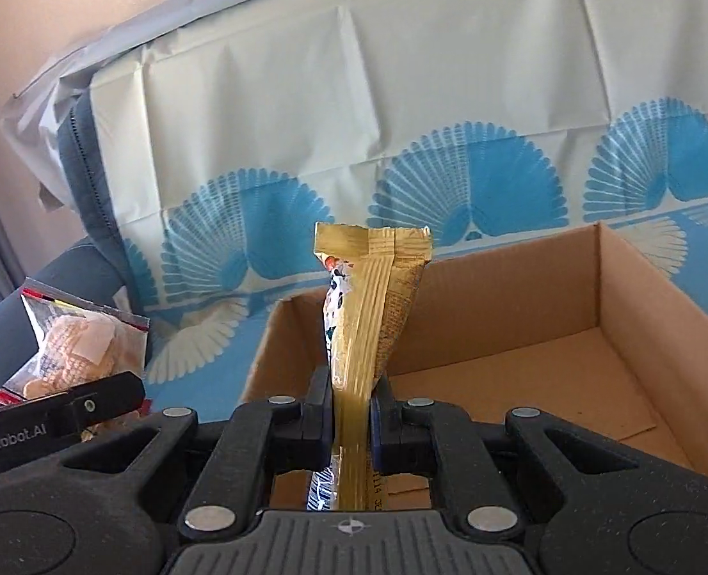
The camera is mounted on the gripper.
### distance from camera to the box at pixel (646, 350)? No need to be exact. Reply in plain English.
Close to 0.30 m.

### Looking at this photo, what's the depth of the cracker bag at pixel (79, 344)? No need to be exact. Reply in plain English.
0.20 m.

### Between the gold snack packet at pixel (367, 299) and the spot at (246, 473), what's closest to the camera? Reply in plain English.
The spot at (246, 473).

### Which is nearer in depth, the spot at (445, 0) or the spot at (690, 341)? Reply in plain English.
The nearer one is the spot at (690, 341).

### Depth check: which is nearer the camera, the spot at (401, 274) or the spot at (507, 201)? Reply in plain English.
The spot at (401, 274) is closer to the camera.

